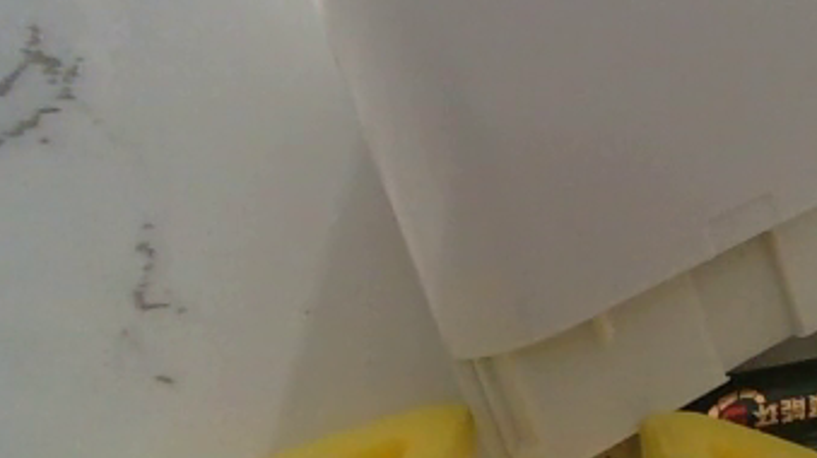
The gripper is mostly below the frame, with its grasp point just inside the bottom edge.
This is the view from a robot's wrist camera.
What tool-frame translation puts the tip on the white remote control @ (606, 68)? 0.4 centimetres right, 3.9 centimetres up and 0.9 centimetres forward, relative to the hand.
